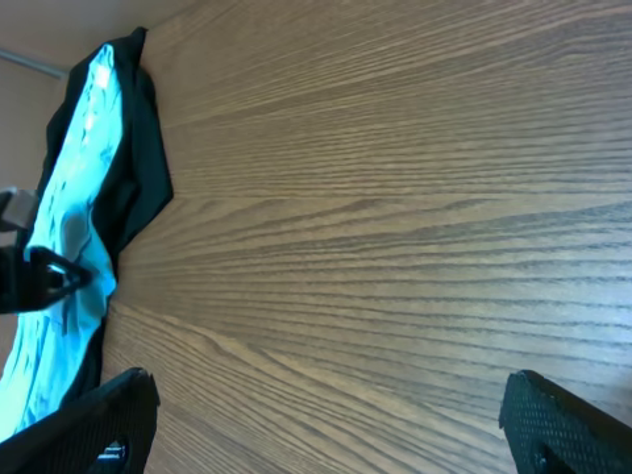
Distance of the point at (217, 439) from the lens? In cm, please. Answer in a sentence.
The depth of the point at (217, 439) is 34.4 cm.
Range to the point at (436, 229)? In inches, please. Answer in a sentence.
The distance from the camera to the point at (436, 229) is 10.2 in.
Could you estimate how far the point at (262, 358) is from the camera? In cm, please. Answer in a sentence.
The point at (262, 358) lies at roughly 33.0 cm from the camera.
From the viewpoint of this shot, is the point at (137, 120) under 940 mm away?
Yes.
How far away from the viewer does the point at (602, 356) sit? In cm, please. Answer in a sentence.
From the lens, the point at (602, 356) is about 19.0 cm away.
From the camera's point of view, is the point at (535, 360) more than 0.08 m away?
Yes.
